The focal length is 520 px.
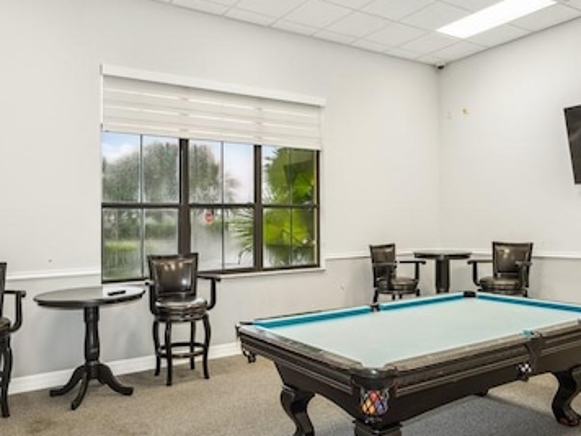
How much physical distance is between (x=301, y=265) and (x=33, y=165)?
9.78 feet

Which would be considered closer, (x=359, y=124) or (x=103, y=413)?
(x=103, y=413)

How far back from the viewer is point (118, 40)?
4.63 m

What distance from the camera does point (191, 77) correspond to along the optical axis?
501 centimetres

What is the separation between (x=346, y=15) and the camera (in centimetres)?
533

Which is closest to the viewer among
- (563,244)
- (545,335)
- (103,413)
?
(545,335)

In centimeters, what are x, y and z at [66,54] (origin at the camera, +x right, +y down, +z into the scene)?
(-193, -140, 436)

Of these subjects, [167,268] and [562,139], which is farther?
[562,139]

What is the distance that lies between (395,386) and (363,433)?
16.2 inches

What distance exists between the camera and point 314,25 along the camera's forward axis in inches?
219

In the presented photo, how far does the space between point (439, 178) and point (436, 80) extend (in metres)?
1.34

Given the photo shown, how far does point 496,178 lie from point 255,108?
10.2ft

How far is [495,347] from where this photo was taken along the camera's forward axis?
2.53m

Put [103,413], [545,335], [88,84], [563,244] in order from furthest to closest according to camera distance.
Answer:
[563,244], [88,84], [103,413], [545,335]

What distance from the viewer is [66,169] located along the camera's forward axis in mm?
4339

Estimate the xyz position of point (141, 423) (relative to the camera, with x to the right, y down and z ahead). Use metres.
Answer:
(-1.00, 1.38, 3.41)

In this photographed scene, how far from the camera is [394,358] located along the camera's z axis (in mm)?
2379

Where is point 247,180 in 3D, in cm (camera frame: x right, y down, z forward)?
(-47, -41, 555)

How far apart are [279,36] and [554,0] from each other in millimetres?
2735

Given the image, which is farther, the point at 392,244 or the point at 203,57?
the point at 392,244

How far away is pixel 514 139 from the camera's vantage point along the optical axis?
6.26 m

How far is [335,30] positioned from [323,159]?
1414 millimetres

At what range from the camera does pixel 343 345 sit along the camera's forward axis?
263cm
